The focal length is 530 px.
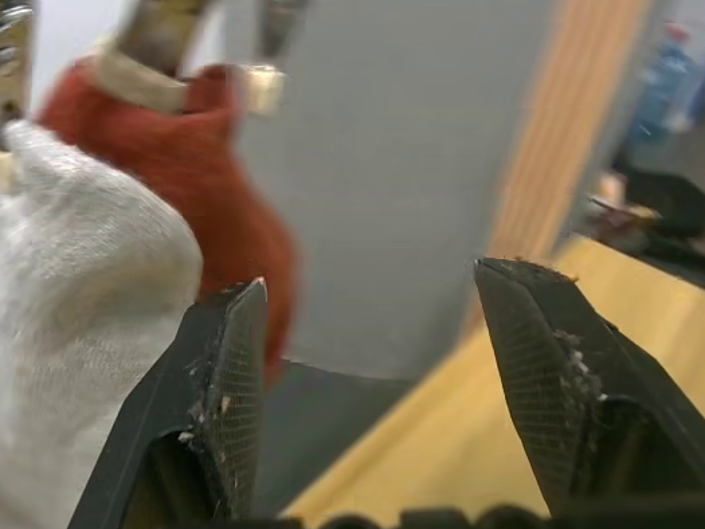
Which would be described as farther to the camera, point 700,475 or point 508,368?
point 508,368

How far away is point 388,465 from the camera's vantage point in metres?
0.30

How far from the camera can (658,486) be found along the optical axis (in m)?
0.06

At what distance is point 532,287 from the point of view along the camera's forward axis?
0.08 meters

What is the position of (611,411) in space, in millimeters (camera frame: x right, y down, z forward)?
(31, 18, 65)

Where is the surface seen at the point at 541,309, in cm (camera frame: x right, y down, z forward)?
(2.8, 0.6, 7.7)

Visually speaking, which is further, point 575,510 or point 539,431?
point 539,431

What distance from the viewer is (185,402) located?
0.07m

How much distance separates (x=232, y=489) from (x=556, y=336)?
1.91 inches

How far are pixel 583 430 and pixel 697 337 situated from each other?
41.7 cm

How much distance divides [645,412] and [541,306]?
2.0cm

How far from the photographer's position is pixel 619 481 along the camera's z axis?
0.222 ft

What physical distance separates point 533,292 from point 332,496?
0.766ft

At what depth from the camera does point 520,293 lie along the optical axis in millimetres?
84

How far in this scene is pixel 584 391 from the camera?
0.07m

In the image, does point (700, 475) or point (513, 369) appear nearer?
point (700, 475)

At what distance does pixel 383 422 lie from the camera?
1.057ft

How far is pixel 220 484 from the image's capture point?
0.220 feet

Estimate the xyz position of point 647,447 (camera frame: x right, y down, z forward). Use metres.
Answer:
(0.035, 0.022, 0.064)
